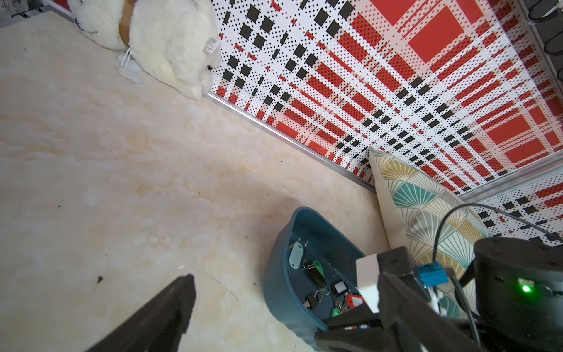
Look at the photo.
Say the depth of the box at 280,280. [centimeters]

23.3

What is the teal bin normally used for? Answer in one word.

Storage

Depth order question: does point 365,193 come after point 64,108 going away from the camera?

yep

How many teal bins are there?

Just one

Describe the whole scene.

A teal bin holding several small items sits on a pale, marbled surface, with part of a dark gripper and its cables in view beside it. Behind it stands a white perforated panel, with a red, black and white pattern showing through. A fluffy cream plush toy is at the top left and a cushion with a fan pattern is on the right.

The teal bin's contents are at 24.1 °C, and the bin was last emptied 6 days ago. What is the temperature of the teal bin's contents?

24.1 °C

